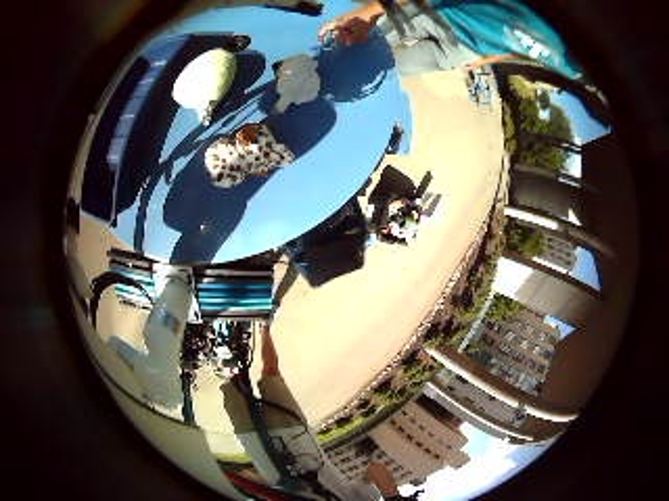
closest to cam between point (385,165) and point (469,168)?
=> point (385,165)
In this picture, how far from the camera is point (277,282)?
=> approximately 1.24 m
i need the depth for the striped cloth
(Use NOT_FOUND if it's out of view.)
=> approximately 0.37 m
Give the pixel coordinates of the round blue table. (Use NOT_FOUND if it's out of view.)
=> (314,178)
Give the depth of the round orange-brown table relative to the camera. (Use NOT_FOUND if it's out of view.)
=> NOT_FOUND
